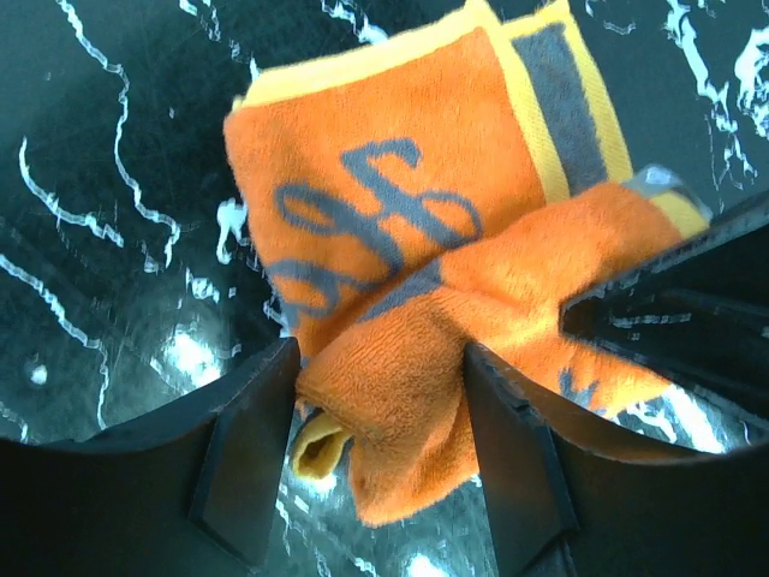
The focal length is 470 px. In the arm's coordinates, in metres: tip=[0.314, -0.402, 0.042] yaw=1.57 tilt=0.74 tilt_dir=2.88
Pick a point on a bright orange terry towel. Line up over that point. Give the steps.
Bright orange terry towel: at (428, 174)
Going straight down, the gripper lands at: (380, 353)
Error right in the image ≈ 0.019 m
Error up in the image ≈ 0.057 m
Image right, in the arm's axes = (cos(yaw), sin(yaw)) = (cos(1.57), sin(1.57)) = (0.001, 1.000)
Image up, in the arm's axes = (-sin(yaw), cos(yaw)) = (-1.000, 0.001)
Move = error right × image right + error up × image up = 0.019 × (0.001, 1.000) + 0.057 × (-1.000, 0.001) = (-0.057, 0.019) m
Target = tip + move = (0.314, -0.402) + (-0.057, 0.019) = (0.257, -0.383) m
Length of the move = √((-0.057)² + 0.019²) = 0.060 m
Already lined up (within 0.02 m)? 0.060 ≥ 0.02, so no
